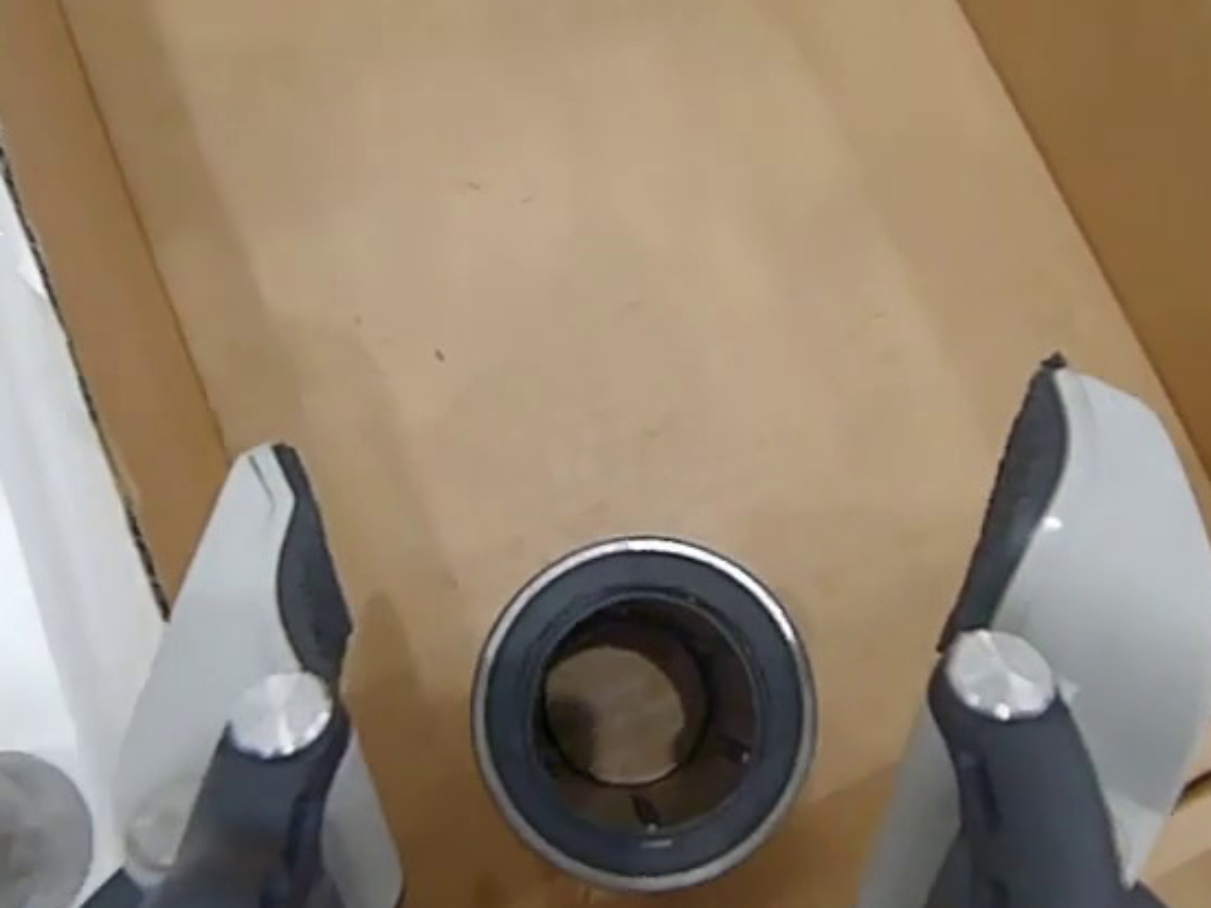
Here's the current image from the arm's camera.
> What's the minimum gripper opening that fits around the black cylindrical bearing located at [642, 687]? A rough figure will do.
5 cm.
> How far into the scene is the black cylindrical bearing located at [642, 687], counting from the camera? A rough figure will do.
21 cm.
